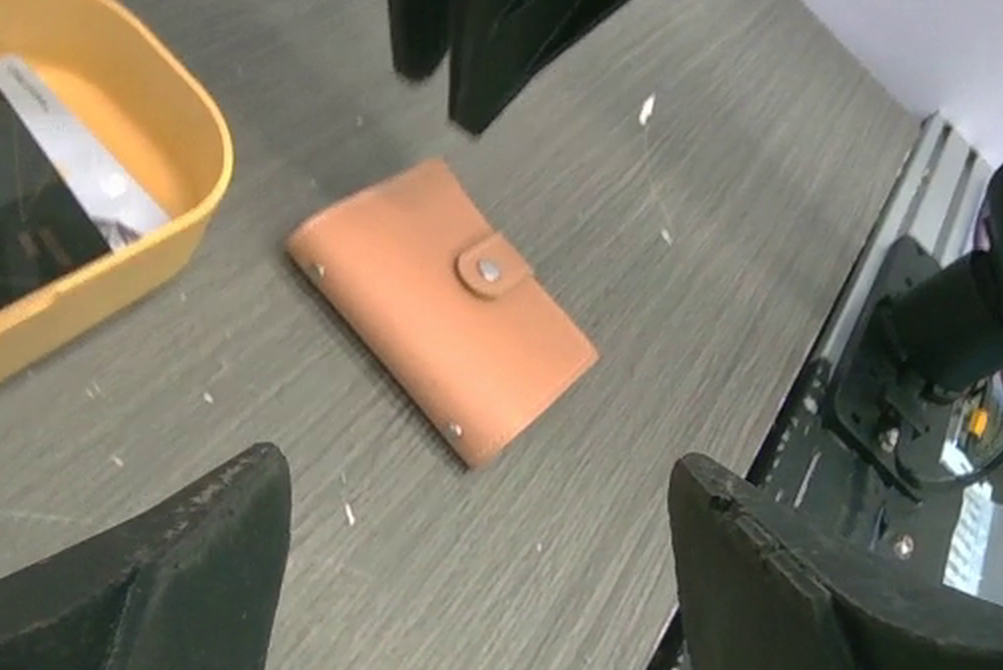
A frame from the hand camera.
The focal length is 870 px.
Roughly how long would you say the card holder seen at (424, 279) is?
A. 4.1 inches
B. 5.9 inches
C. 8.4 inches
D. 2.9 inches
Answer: A
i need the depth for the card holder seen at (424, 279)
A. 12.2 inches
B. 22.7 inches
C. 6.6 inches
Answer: A
